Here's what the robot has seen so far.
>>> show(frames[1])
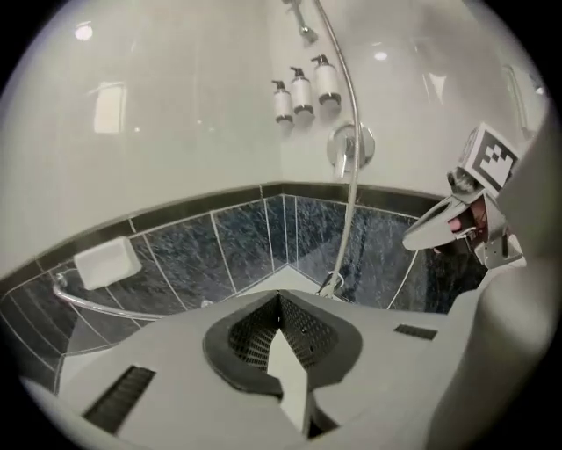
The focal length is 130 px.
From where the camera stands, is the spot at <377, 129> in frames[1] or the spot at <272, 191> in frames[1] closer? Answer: the spot at <377, 129> in frames[1]
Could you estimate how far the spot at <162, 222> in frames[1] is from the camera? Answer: 336 mm
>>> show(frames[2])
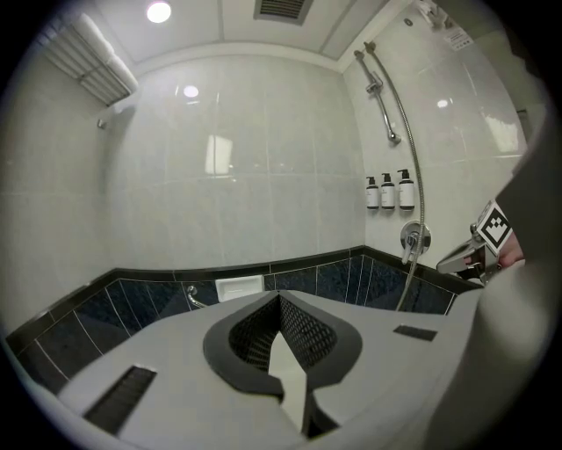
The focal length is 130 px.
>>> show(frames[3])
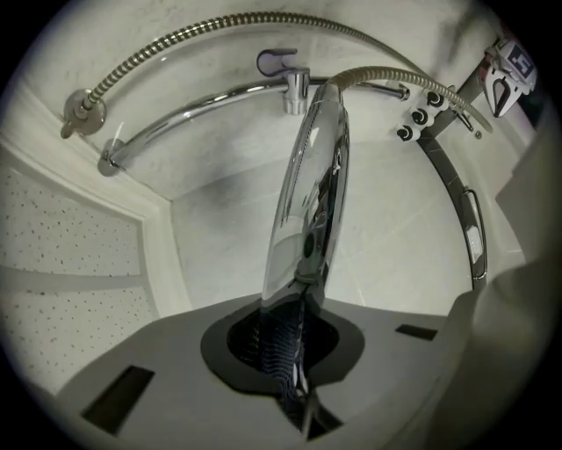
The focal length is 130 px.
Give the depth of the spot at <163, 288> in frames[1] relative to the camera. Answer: 365 mm
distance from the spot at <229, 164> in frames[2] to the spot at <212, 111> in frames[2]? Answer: 297 mm
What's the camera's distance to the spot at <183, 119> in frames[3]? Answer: 125 mm
